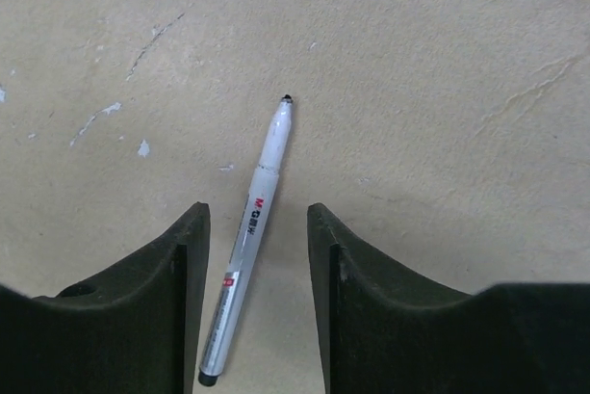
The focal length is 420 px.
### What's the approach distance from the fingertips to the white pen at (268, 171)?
0.8 inches

